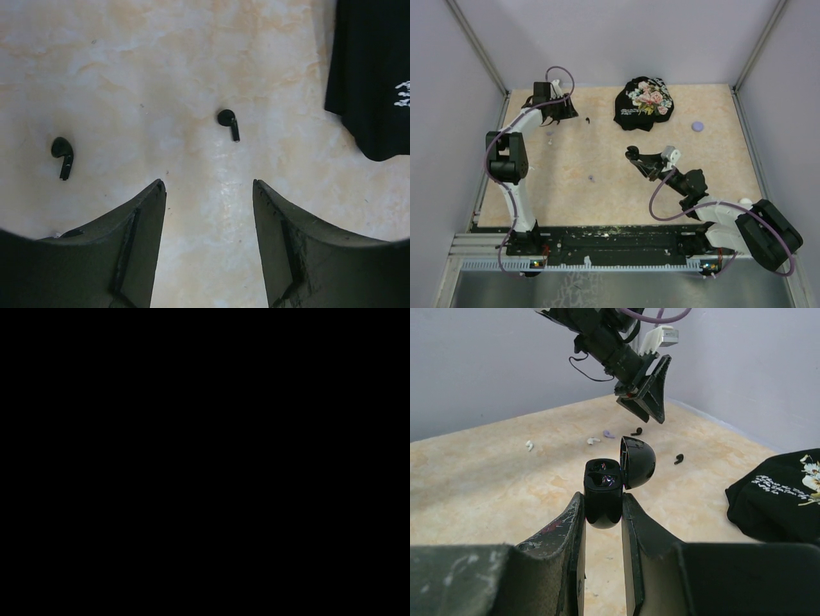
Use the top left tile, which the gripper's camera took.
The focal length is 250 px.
[request] If the hand keeps moving straight where it points, how far until the fingertips are level with the black floral cloth near (x=374, y=77) (centimetres)?
[reply] 12.9 cm
[request] How far does the black floral cloth near (x=374, y=77) sit to either side of the jaws (centimetres)?
[reply] 15.7 cm to the right
